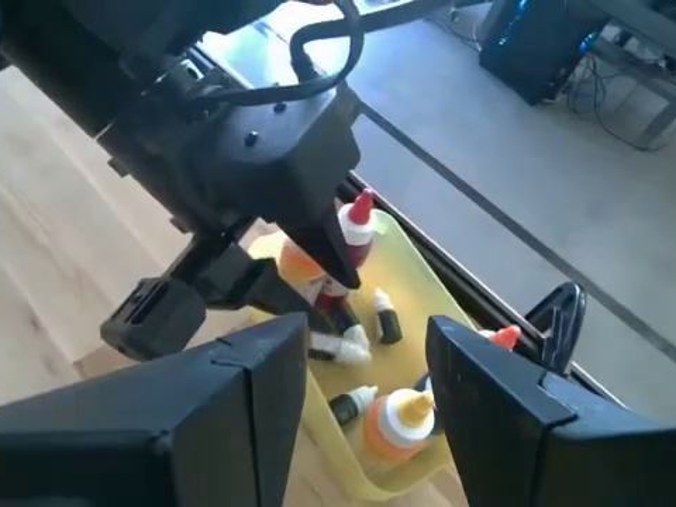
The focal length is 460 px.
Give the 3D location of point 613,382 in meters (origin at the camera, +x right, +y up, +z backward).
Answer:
(0.910, -0.426, -1.514)

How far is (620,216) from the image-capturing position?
2.137 meters

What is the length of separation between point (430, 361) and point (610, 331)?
1.854m

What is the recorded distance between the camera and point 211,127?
197 millimetres

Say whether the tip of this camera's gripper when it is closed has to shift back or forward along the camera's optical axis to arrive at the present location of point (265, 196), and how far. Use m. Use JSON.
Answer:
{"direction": "forward", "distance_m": 0.078}

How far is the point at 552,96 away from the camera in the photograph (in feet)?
8.499

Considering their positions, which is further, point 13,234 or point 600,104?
point 600,104

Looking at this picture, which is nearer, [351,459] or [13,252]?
[351,459]

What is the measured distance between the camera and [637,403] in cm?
148.8

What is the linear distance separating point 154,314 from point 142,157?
6.7cm

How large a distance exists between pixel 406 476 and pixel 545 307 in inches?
9.67

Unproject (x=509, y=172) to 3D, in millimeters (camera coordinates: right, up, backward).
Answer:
(789, 375, -2121)

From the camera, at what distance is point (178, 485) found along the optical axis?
38mm

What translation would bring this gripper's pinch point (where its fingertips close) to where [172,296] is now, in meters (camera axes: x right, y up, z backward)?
(-0.080, 0.000, -0.085)

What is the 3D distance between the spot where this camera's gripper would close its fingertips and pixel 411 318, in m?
0.282

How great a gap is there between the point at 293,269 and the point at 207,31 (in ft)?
0.609

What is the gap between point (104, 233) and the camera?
1.227ft

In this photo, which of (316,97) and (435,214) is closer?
(316,97)

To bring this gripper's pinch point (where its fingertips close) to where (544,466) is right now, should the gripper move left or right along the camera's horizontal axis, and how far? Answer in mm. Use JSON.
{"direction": "right", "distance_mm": 18}

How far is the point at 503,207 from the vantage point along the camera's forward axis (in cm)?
194.8

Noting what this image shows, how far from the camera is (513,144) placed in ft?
7.462

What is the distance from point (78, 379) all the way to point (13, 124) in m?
0.270

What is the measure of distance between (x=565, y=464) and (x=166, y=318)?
0.550 ft

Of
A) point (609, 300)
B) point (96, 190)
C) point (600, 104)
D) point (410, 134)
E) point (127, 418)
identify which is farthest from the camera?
point (600, 104)

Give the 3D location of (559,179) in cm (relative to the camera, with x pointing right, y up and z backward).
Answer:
(106.1, 35.5, -219.7)

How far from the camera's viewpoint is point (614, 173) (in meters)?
2.349

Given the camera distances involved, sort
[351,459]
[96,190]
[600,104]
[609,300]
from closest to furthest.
[351,459], [96,190], [609,300], [600,104]
